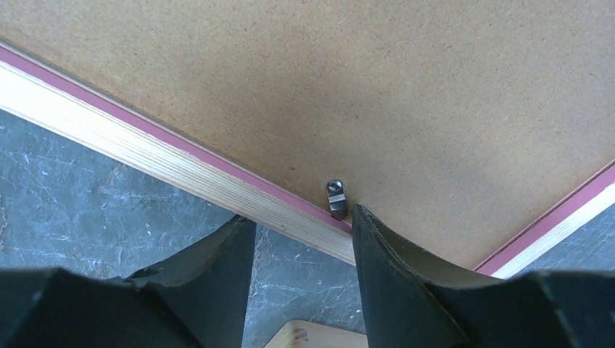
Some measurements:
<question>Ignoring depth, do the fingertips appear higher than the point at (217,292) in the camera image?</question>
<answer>yes</answer>
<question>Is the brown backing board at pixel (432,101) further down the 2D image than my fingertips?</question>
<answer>no</answer>
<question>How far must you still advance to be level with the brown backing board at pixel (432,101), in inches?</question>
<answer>~1.0 in</answer>
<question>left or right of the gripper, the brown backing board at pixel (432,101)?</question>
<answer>right</answer>
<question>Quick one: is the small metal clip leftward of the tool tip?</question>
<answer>no</answer>
